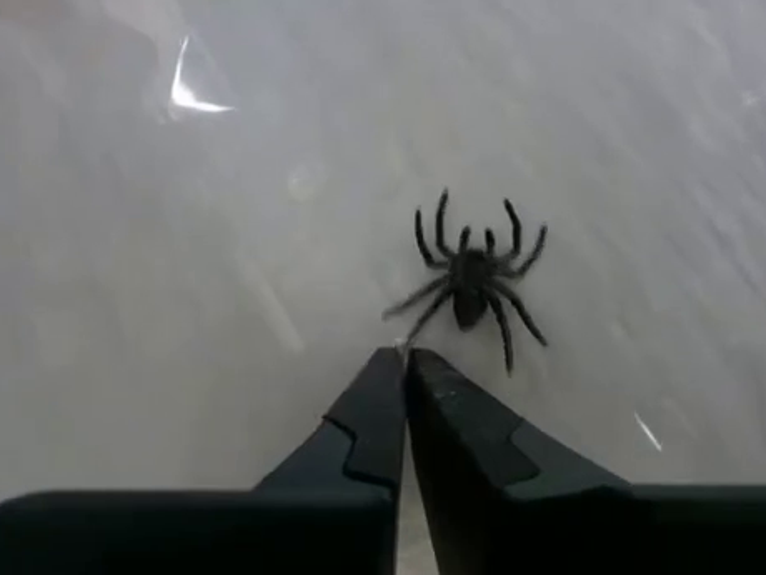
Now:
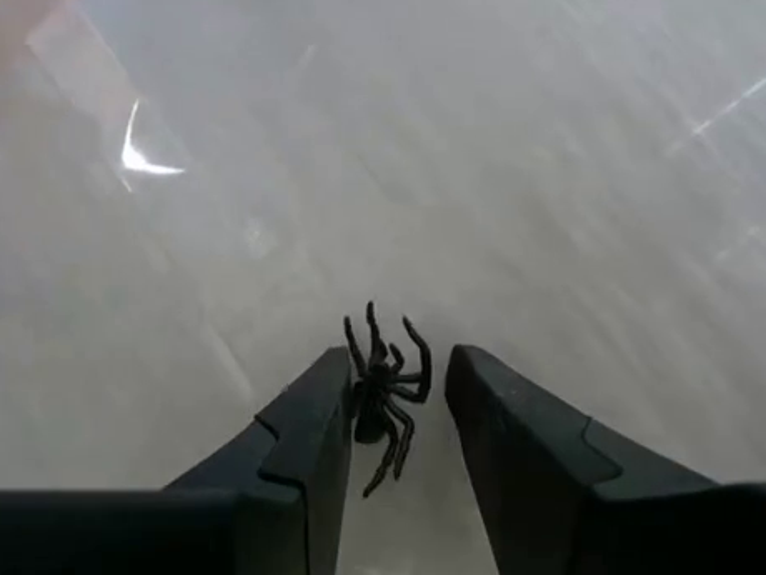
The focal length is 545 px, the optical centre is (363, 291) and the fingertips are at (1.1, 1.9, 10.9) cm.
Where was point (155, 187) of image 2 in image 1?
[203, 128]
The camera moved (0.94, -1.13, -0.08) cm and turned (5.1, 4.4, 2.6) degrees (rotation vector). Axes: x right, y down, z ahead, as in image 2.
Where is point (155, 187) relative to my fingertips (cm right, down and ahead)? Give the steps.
Match in image 1: (203, 128)
Lens distortion: small
Without the rotation = (203, 128) rotated by (-5.1, -4.4, -2.6) degrees = (154, 184)
Disparity in y = 184 - 187 = -3 px, too small to triangulate
Depth: about 12.6 cm
Right of the camera = (x - centre x) * depth / focal length = (155 - 363) * 12.6 / 545 = -4.8 cm
Down from the camera = (y - centre y) * depth / focal length = (187 - 291) * 12.6 / 545 = -2.4 cm
From the fingertips = (right, down, depth) - fingertips = (-4.8, -2.4, 12.6) - (1.1, 1.9, 10.9) = (-5.9, -4.3, 1.7) cm
Between the fingers? no
